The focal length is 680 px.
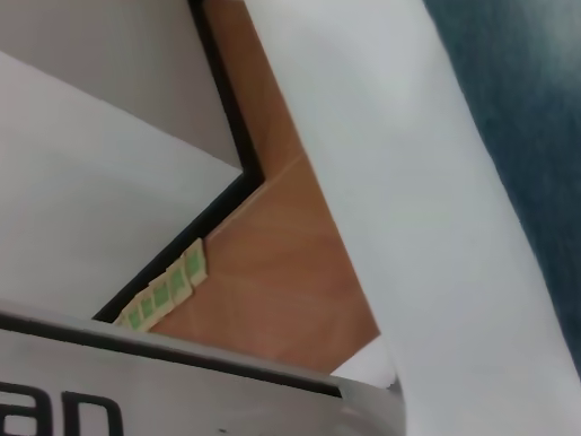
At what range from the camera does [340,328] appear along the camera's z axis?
1325mm

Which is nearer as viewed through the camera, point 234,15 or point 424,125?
point 424,125

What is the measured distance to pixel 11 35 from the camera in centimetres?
121.9

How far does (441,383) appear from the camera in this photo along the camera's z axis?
0.269 meters

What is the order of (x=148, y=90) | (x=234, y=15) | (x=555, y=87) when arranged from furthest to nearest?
(x=234, y=15), (x=148, y=90), (x=555, y=87)

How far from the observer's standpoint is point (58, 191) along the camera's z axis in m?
1.468

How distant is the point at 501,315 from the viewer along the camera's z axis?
26.0 cm

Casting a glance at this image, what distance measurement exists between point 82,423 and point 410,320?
271 millimetres

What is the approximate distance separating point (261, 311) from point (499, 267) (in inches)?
49.28

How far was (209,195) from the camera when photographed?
1629 mm

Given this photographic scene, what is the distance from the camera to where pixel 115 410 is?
19.34 inches

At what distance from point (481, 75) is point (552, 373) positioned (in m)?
0.133

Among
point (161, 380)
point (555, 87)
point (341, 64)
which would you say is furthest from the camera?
point (161, 380)

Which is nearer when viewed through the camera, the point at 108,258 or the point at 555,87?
the point at 555,87

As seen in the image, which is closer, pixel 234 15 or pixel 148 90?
pixel 148 90

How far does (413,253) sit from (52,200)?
4.302 feet

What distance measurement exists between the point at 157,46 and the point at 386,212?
1424 mm

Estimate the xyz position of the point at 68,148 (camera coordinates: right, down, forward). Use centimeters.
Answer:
(-43.9, -13.8, 138.4)

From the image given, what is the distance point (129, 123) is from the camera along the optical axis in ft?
4.541

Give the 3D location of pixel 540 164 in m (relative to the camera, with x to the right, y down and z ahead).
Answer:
(0.099, -0.021, 0.266)

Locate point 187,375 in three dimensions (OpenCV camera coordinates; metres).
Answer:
(-0.085, 0.131, 0.579)

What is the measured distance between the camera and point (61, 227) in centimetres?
156.0

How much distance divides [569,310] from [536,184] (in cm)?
5.2
